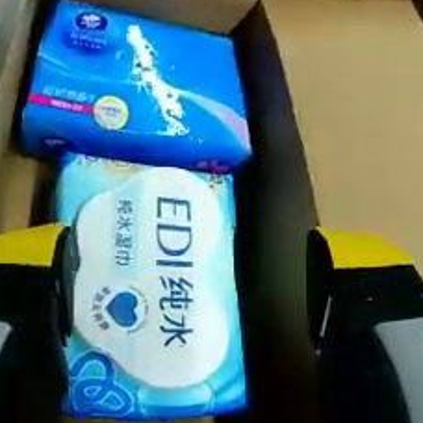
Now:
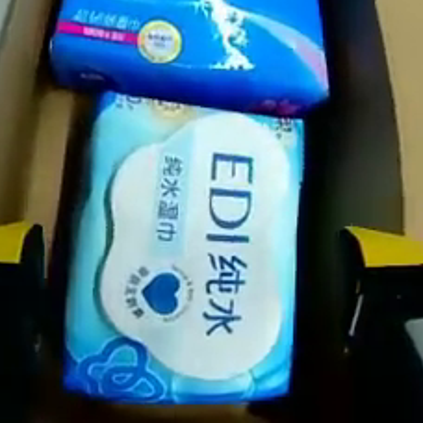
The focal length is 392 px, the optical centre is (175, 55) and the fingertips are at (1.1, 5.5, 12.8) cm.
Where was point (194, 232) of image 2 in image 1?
[146, 259]
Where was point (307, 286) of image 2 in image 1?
[248, 307]
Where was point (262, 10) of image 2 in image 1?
[194, 88]
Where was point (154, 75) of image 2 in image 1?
[107, 139]
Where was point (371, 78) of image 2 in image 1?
[286, 140]
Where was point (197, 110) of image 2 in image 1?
[143, 166]
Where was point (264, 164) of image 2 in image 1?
[200, 205]
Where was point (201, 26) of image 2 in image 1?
[144, 101]
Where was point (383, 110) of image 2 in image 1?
[297, 165]
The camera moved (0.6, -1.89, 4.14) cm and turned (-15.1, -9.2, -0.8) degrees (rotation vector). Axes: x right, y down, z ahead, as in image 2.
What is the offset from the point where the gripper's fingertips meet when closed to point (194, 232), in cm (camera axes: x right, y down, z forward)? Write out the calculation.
Match in image 1: (146, 259)
Lens distortion: too large to triangulate
Estimated depth ≈ 13.6 cm
Right of the camera ≈ 0.7 cm
Down from the camera ≈ 6.7 cm
From the fingertips = (right, down, depth) − fingertips = (0.7, 6.7, 13.6) − (1.1, 5.5, 12.8) = (-0.4, 1.2, 0.8) cm
If I closed now, would that point be between the fingertips? maybe
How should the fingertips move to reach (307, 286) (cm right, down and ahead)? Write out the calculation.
Match in image 1: (248, 307)
Lens distortion: too large to triangulate
Estimated depth ≈ 16.7 cm
Right of the camera ≈ 6.8 cm
Down from the camera ≈ 11.9 cm
From the fingertips = (right, down, depth) − fingertips = (6.8, 11.9, 16.7) − (1.1, 5.5, 12.8) = (5.7, 6.4, 3.9) cm
If I closed now, would that point be between the fingertips? no
